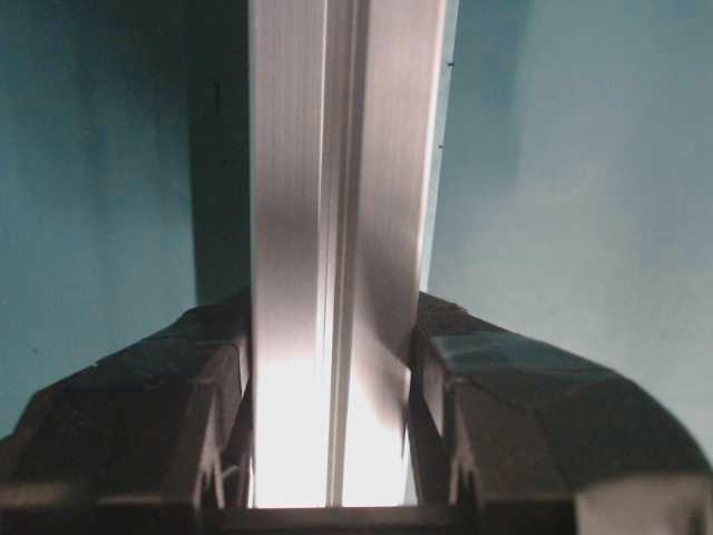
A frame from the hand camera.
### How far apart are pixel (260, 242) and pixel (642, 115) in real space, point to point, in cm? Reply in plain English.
The distance from pixel (260, 242) to pixel (642, 115) is 9.8 cm.

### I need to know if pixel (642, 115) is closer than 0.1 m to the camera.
Nope.

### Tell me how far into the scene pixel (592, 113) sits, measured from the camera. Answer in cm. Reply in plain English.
Along the camera's viewing axis, pixel (592, 113) is 16.1 cm out.

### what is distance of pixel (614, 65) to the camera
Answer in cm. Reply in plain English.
The camera is separated from pixel (614, 65) by 15.6 cm.

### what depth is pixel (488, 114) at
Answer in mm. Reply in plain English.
Along the camera's viewing axis, pixel (488, 114) is 162 mm out.

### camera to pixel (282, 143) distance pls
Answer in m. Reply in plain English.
Pixel (282, 143) sits 0.107 m from the camera.

